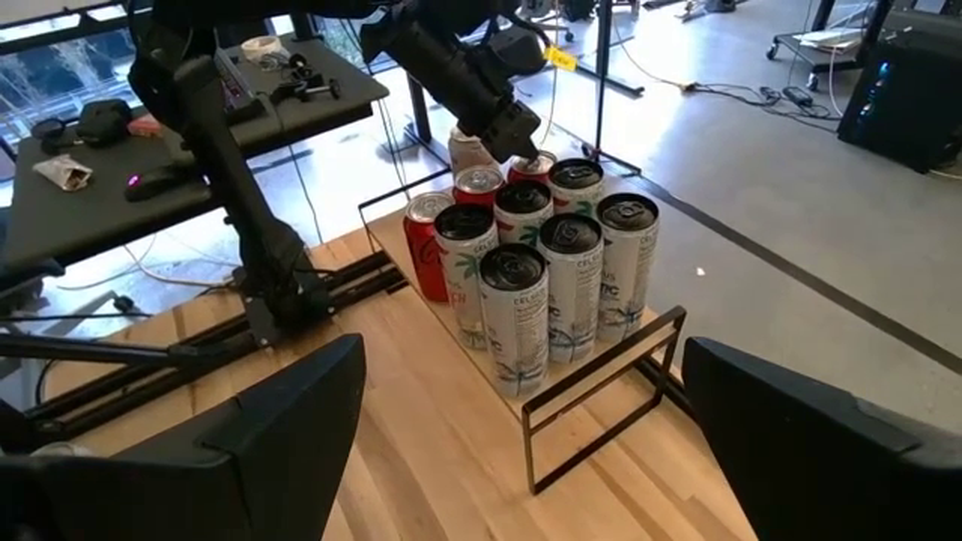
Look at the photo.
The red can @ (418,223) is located 422 mm from the end effector's fingertips.
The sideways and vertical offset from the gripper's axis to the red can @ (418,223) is 88 mm left and 78 mm down.
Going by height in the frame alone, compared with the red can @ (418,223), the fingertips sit lower.
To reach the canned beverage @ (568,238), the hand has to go right.
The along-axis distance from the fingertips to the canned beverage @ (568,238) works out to 302 mm.
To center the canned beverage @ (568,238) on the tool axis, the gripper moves 55 mm right and 64 mm down.
